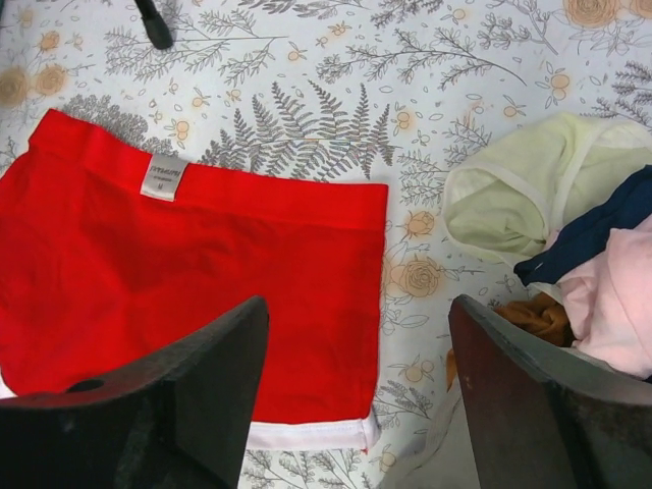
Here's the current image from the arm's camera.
Input: The underwear at 97,269: how far in front of the fingers, along the direction the hand points? Give it in centimeters. Return JSON.
Output: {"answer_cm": 11.6}
Input: The pale green garment at 552,168: how far in front of the fingers, along the direction the hand points? Give it in centimeters. Return JSON.
Output: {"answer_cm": 14.9}
Input: The white label at 166,168: how far in front of the fingers, along the direction the hand points? Give it in centimeters. Return JSON.
Output: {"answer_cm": 19.4}
